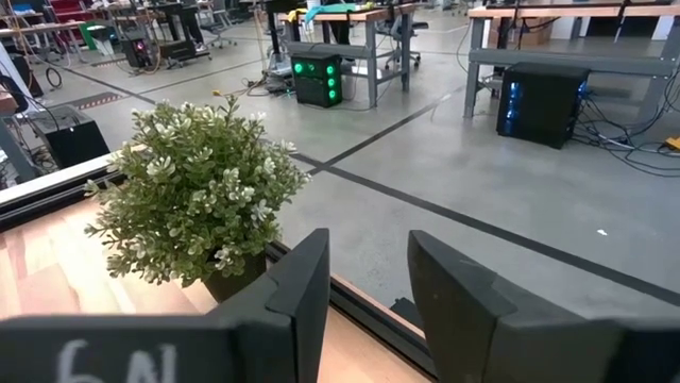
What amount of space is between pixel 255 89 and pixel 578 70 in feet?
10.947

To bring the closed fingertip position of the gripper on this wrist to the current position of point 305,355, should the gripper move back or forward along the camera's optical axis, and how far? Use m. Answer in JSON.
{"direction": "back", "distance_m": 0.040}

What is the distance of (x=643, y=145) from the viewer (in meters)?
2.269

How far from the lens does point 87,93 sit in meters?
4.667

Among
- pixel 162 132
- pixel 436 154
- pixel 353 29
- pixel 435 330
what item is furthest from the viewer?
pixel 353 29

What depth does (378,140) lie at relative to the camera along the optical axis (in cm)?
272.3

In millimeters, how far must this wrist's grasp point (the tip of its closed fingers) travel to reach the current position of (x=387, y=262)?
1530

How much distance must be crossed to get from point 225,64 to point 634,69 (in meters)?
4.883

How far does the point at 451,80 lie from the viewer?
3905 mm

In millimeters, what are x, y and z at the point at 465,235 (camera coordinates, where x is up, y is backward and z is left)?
(-223, -1701, -629)

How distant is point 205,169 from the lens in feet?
0.901

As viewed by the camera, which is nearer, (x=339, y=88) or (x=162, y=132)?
(x=162, y=132)

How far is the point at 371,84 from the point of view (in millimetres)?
3341

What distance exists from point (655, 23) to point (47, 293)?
310.7 centimetres

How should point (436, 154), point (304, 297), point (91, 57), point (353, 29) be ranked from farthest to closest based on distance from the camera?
point (91, 57) → point (353, 29) → point (436, 154) → point (304, 297)

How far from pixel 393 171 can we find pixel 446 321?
2.243 meters

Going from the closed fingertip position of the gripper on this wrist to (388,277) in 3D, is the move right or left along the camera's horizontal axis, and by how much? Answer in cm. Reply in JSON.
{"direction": "right", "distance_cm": 20.9}

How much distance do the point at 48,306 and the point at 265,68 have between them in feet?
14.818

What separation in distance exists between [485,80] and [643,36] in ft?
3.353

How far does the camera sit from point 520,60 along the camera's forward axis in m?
2.575

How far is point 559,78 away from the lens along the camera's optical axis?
2201mm

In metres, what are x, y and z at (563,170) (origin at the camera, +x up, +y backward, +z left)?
(0.119, -2.096, -1.375)

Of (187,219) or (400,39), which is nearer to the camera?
(187,219)

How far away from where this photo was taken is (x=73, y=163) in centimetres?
193.1

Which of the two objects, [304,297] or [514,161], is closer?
[304,297]

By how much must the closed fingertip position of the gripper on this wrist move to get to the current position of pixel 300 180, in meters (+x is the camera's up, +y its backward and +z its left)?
(0.028, -0.225, 0.047)

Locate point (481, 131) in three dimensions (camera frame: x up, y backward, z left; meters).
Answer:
(0.459, -2.692, -1.120)
